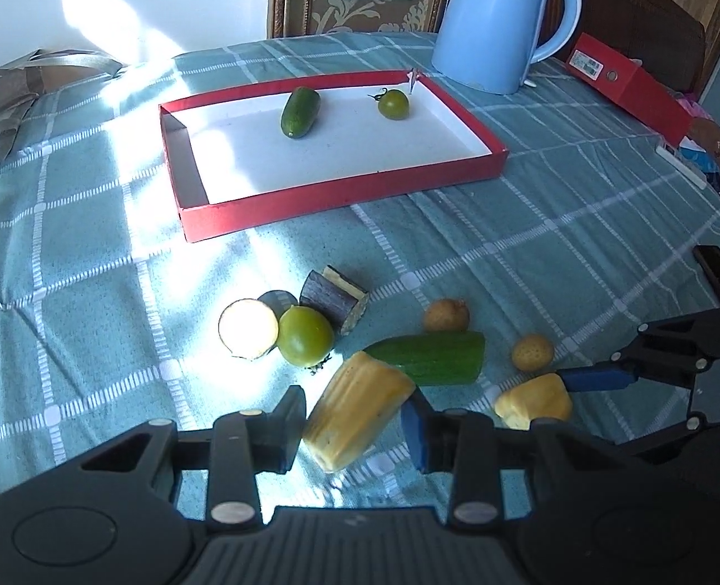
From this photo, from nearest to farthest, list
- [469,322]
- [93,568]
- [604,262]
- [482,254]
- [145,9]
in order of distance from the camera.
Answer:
1. [93,568]
2. [469,322]
3. [482,254]
4. [604,262]
5. [145,9]

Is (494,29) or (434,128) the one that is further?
(494,29)

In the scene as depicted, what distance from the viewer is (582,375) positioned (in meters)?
0.232

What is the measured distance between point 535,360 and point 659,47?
1831 millimetres

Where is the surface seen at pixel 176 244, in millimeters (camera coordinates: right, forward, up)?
(-140, 294, 37)

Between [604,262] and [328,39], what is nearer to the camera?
[604,262]

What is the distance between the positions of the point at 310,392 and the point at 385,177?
0.605 ft

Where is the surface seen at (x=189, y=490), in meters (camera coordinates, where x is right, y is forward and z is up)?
(-0.090, 0.188, -0.104)

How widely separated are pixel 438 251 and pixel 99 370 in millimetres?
265

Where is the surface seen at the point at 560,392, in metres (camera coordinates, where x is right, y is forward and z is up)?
(0.129, 0.240, -0.064)

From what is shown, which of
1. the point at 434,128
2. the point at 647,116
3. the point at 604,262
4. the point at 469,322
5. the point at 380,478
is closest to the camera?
the point at 380,478

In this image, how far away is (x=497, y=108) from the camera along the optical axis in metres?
0.525

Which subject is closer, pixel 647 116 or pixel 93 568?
pixel 93 568

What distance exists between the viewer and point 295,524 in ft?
0.190

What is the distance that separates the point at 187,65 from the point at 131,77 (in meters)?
0.082

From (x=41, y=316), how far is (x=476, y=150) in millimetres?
437

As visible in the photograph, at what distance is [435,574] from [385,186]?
321mm

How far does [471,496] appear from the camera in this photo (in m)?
0.066

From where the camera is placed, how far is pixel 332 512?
0.200 ft

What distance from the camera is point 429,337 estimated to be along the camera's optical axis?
0.251 m

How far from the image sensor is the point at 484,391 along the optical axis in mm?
260

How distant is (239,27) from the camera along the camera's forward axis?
66.4 cm

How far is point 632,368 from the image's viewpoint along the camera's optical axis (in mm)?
206
